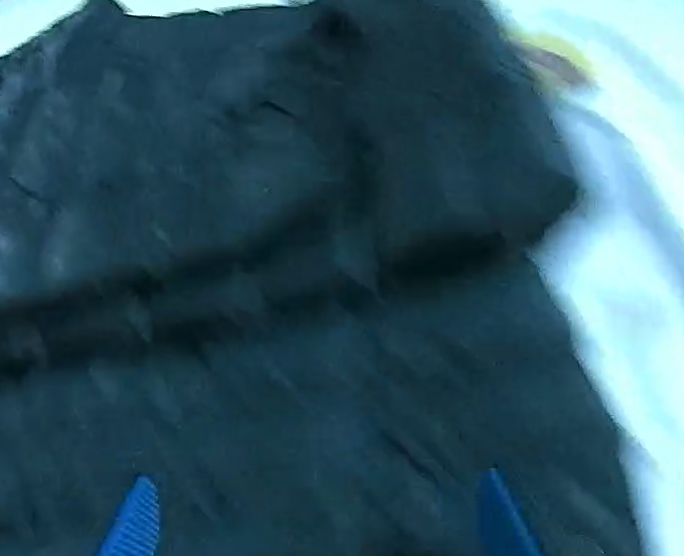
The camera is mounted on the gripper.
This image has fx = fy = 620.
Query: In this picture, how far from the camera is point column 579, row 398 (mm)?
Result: 158 millimetres.
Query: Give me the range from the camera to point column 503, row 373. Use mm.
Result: 165 millimetres.
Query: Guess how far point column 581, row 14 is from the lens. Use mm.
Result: 316 millimetres.
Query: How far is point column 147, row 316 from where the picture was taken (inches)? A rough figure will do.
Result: 8 inches.
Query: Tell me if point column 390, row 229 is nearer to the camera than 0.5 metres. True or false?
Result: True.
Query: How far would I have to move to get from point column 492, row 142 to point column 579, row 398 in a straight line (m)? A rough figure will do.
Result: 0.09 metres.
